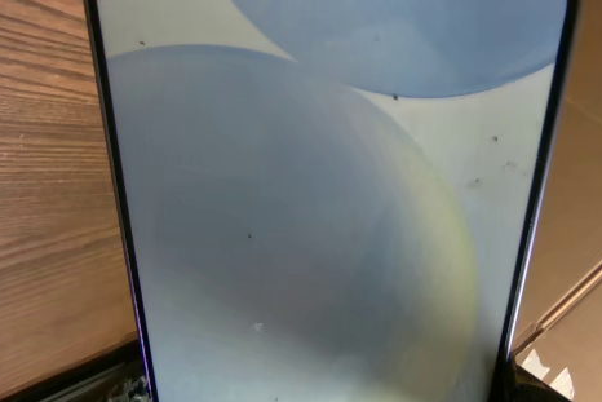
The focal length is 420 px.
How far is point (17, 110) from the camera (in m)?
0.229
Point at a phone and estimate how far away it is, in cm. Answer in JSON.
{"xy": [331, 127], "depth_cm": 7.0}
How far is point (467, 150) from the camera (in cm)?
7.2
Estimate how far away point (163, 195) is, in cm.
7.3
